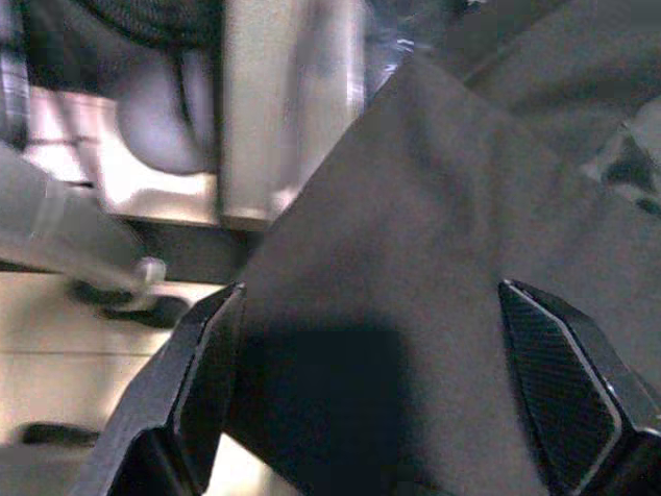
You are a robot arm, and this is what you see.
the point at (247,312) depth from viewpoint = 10.4 centimetres
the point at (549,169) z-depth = 12.6 centimetres
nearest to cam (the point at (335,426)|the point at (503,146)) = The point at (335,426)
